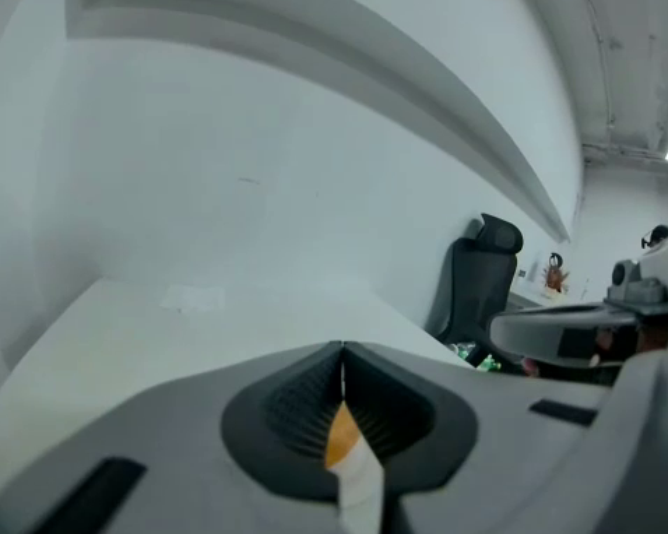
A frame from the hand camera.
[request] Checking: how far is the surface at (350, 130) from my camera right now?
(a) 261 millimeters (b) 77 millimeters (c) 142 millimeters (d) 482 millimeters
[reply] d
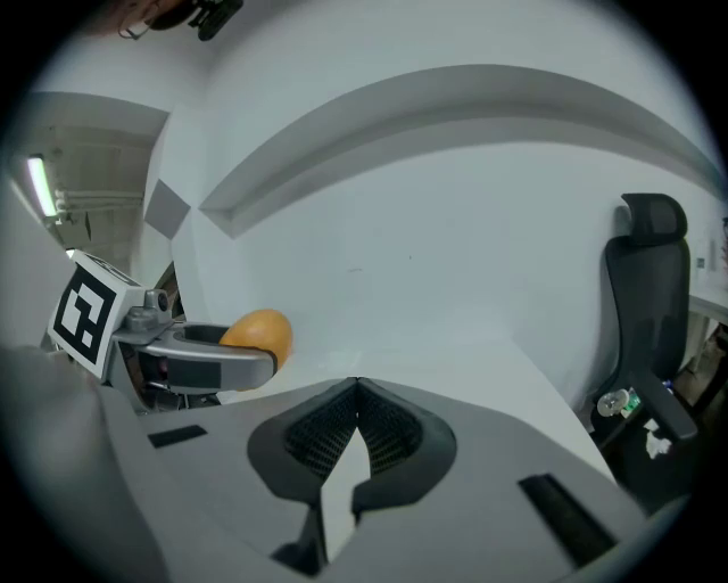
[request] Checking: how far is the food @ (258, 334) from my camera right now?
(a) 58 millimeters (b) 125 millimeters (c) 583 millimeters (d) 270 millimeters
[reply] b
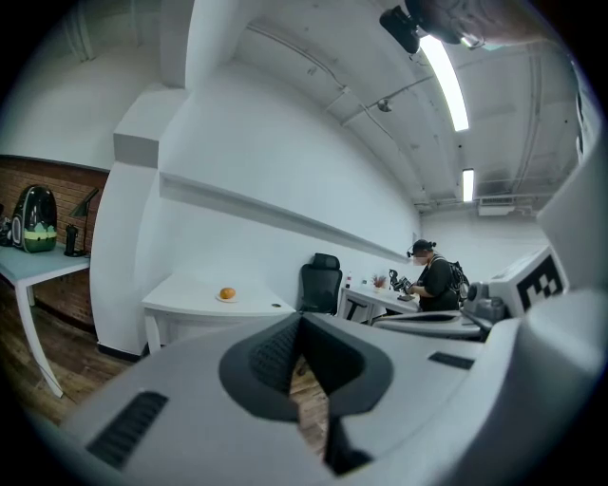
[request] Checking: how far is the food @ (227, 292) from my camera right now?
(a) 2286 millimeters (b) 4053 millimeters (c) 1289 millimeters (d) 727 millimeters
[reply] d
